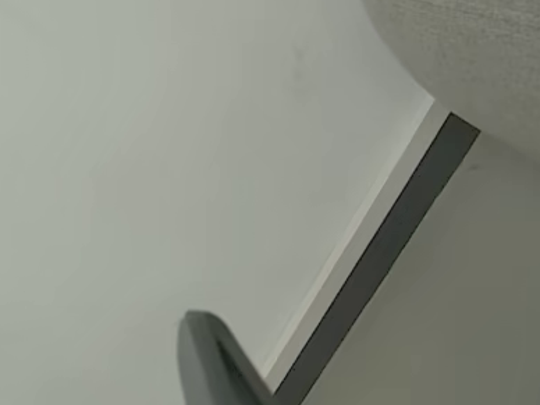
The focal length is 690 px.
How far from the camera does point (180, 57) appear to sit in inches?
25.40

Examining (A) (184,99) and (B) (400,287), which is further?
(B) (400,287)

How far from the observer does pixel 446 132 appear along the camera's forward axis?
2.493 ft

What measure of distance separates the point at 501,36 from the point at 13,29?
16.37 inches

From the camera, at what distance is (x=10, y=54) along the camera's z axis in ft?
1.926

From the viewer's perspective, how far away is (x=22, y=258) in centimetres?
66.3

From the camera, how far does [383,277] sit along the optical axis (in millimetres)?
818

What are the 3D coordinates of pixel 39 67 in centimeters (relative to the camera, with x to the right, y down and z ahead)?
(-20.4, -12.5, 60.0)

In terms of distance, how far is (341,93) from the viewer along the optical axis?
71.6cm

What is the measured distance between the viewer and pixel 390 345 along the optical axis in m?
0.784

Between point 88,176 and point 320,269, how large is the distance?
0.925 ft

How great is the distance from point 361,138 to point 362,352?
24.2 cm

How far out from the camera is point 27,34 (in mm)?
587

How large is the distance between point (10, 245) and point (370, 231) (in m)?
0.377

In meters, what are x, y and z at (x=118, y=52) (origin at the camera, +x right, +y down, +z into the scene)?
(-0.135, -0.137, 0.622)

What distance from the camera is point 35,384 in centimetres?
72.6

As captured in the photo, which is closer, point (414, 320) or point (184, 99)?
point (184, 99)

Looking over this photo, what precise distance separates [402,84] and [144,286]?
1.046 ft

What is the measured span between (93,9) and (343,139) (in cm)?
28.0

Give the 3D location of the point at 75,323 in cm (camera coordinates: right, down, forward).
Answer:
(-20.6, 13.0, 71.2)
